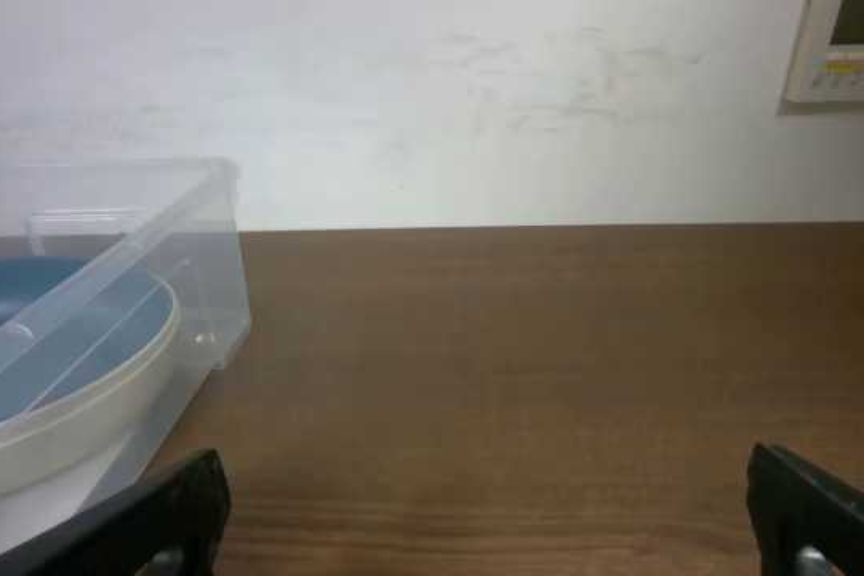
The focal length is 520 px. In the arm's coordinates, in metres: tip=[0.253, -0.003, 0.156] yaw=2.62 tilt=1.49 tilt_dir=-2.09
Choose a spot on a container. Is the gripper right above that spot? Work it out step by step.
Container: at (108, 301)
Where the gripper would land: below the picture
Offset right in the picture: about -0.183 m
Offset up in the picture: about 0.151 m
Picture right, in the arm's axes = (cos(yaw), sin(yaw)) = (cos(2.62), sin(2.62)) = (-0.867, 0.498)
Picture up, in the arm's axes = (-sin(yaw), cos(yaw)) = (-0.498, -0.867)
Move = offset right * picture right + offset up * picture up = -0.183 * (-0.867, 0.498) + 0.151 * (-0.498, -0.867) = (0.083, -0.222) m
Goal = tip + move = (0.253, -0.003) + (0.083, -0.222) = (0.336, -0.225) m
Length of the move = sqrt(0.083^2 + (-0.222)^2) = 0.237 m
Lined up (within 0.02 m)? 0.237 >= 0.02, so no
